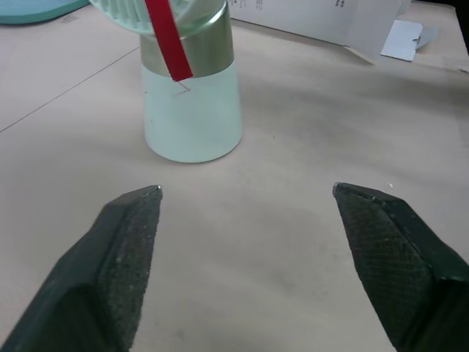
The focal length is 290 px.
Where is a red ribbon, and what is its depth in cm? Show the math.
Location: (166, 40)
Opposite edges: (158, 42), (179, 35)
Size in pixels = sqrt((179 - 158)^2 + (42 - 35)^2) = 22 px
Physical size ≈ 1.0 cm
Depth = focal length * physical size / size in pixels = 290 * 1.0 / 22 = 13.2 cm
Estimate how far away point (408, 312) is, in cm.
6.4
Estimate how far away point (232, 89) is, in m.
0.203
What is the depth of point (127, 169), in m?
0.210
